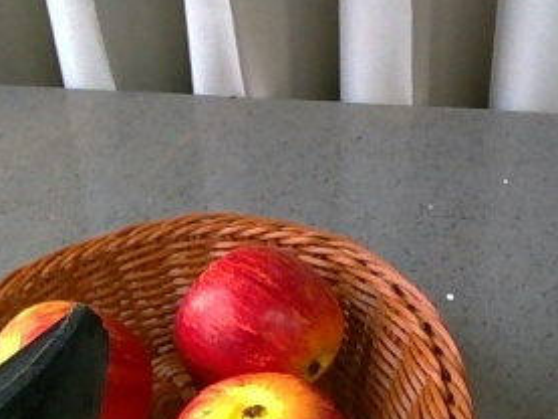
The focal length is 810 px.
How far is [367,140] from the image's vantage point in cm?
63.9

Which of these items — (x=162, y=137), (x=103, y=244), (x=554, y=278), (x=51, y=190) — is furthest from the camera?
(x=162, y=137)

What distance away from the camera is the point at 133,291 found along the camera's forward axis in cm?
42.5

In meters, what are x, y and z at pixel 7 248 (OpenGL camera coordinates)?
(-0.176, -0.025, -0.542)

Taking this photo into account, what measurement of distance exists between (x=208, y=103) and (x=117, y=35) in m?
0.10

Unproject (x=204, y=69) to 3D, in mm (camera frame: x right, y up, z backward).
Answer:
(-63, 121, -695)

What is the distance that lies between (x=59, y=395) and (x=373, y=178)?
0.51 m

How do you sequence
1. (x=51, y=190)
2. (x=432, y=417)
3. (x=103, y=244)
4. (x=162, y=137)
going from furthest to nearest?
1. (x=162, y=137)
2. (x=51, y=190)
3. (x=103, y=244)
4. (x=432, y=417)

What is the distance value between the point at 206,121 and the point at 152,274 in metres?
0.28

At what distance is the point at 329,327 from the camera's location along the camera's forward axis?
0.36 metres

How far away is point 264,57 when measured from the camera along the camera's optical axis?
675 millimetres

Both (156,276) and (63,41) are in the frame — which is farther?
(63,41)

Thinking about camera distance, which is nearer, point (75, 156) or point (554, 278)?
point (554, 278)

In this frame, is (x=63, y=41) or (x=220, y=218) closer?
(x=220, y=218)

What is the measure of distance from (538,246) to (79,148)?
363 mm

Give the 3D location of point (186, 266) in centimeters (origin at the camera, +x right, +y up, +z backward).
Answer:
(-4.7, -2.9, -42.6)

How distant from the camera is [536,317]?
17.93 inches

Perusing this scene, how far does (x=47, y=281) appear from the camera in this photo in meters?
0.40

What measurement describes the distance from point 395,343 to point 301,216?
0.20m

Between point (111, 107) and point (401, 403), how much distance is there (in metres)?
0.45

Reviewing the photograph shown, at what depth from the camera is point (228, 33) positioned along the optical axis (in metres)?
0.66

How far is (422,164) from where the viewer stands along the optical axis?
60.5 centimetres

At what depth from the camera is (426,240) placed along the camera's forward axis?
522 mm
